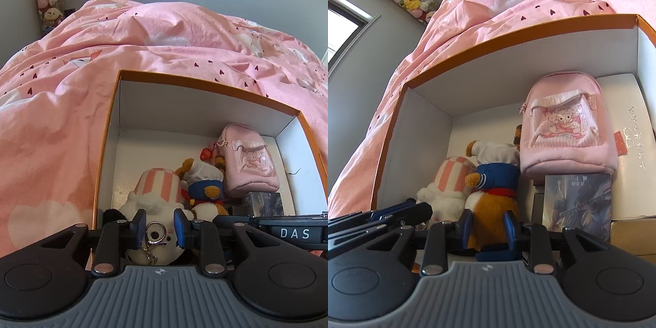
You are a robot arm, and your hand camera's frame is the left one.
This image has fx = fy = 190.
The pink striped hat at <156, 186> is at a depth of 19.5 cm.
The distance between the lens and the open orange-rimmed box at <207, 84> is 22.7 cm.
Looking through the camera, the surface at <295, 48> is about 80.0 cm away.
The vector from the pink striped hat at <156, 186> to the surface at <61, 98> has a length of 20.5 cm.
